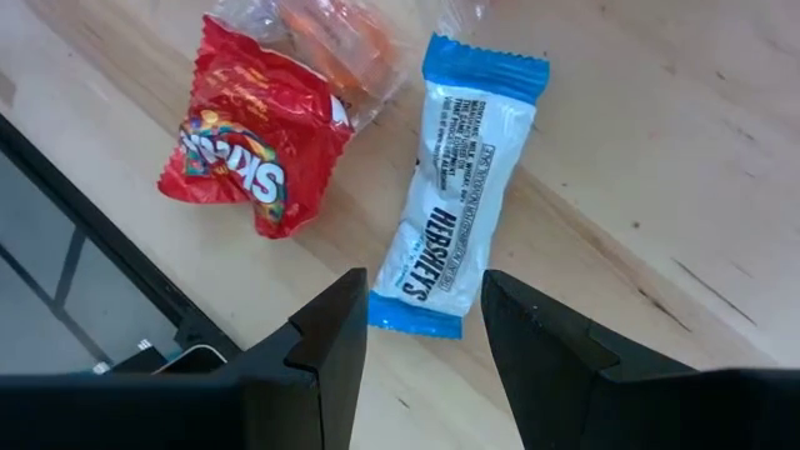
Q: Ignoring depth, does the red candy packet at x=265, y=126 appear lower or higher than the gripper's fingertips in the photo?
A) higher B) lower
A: A
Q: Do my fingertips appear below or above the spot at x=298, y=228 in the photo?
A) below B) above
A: A
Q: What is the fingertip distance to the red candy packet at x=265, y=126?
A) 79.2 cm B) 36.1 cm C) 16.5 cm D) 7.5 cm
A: D
